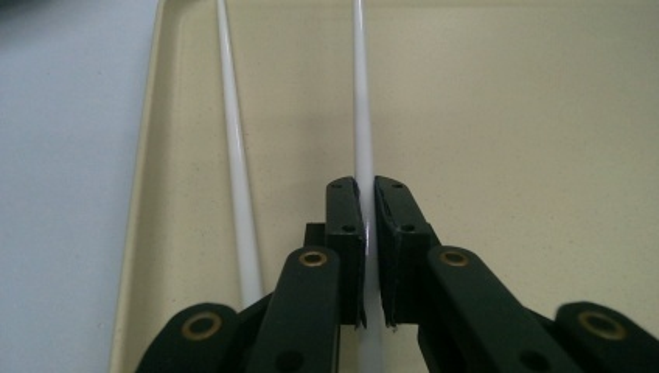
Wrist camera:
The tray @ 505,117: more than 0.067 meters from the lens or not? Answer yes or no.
Yes.

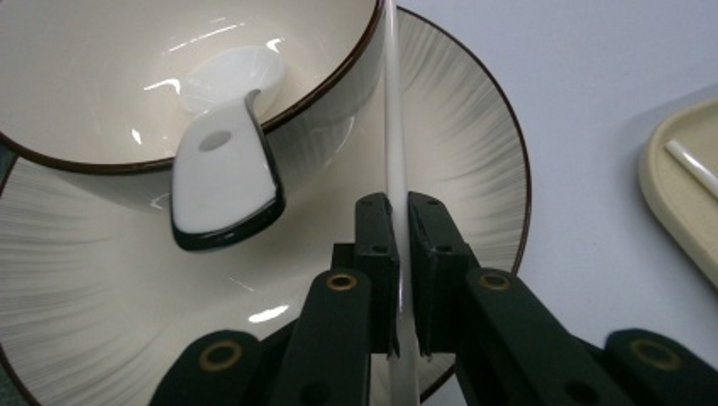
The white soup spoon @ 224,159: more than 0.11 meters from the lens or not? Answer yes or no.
No.

